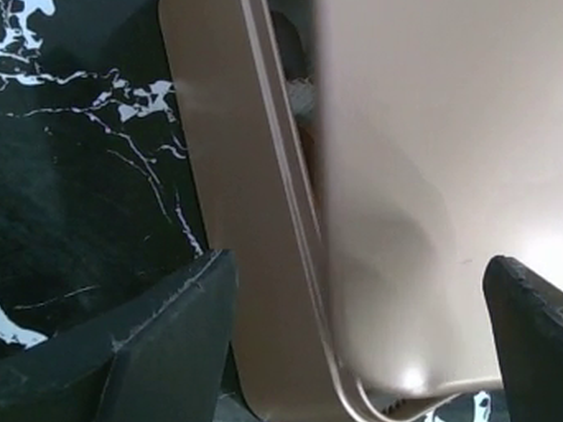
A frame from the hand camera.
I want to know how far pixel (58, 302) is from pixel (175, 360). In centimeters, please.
Approximately 11.3 cm
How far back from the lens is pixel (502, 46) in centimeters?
Approximately 16.8 cm
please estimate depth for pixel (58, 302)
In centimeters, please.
Approximately 20.9 cm
